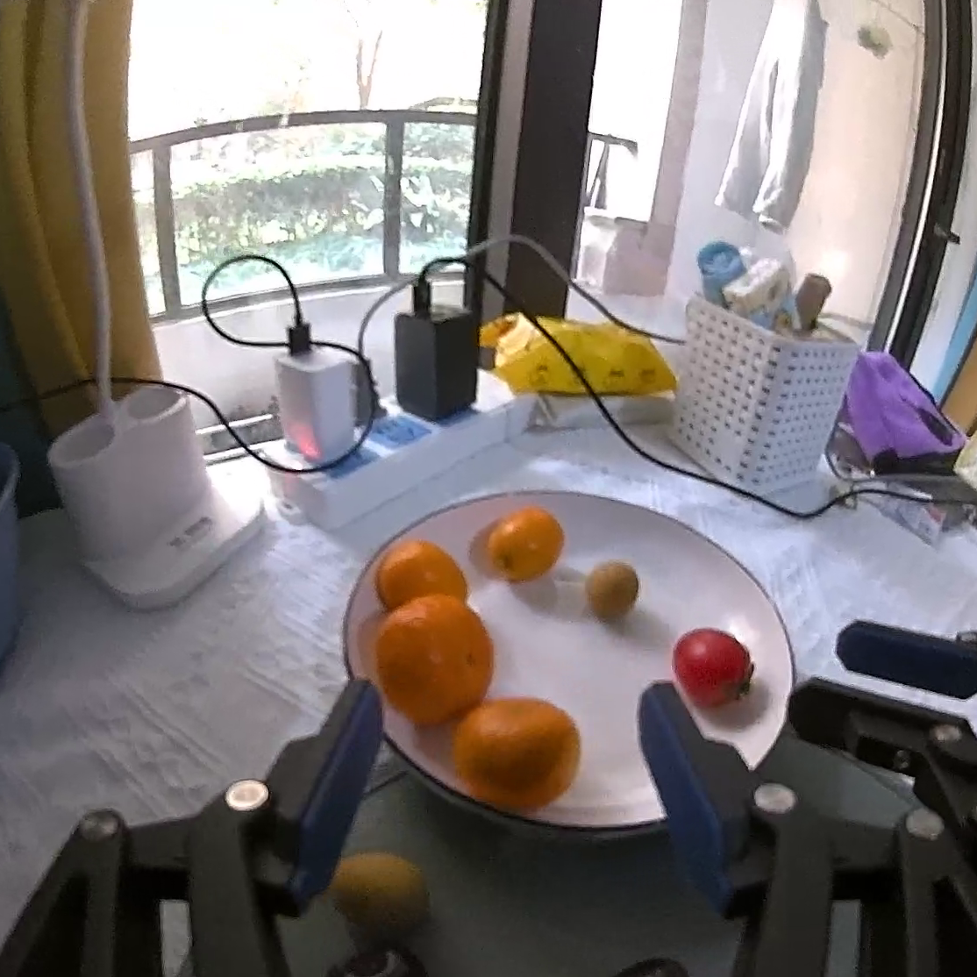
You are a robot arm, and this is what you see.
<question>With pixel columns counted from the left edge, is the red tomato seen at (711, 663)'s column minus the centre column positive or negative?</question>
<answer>positive</answer>
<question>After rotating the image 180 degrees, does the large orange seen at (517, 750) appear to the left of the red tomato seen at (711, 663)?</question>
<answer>no</answer>
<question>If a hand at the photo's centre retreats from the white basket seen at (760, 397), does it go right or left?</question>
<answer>left</answer>
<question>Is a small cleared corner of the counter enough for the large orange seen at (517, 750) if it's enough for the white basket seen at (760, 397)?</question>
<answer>yes</answer>
